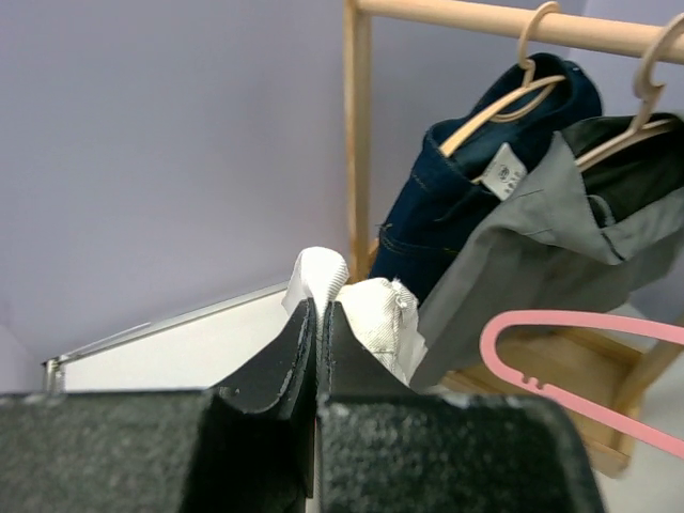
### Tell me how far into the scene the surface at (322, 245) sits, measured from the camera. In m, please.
Roughly 0.943 m from the viewpoint.

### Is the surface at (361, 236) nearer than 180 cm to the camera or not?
yes

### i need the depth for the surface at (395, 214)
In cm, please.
Close to 48.8 cm.

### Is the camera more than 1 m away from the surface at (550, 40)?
no

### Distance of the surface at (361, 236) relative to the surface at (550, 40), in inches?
approx 18.2 in

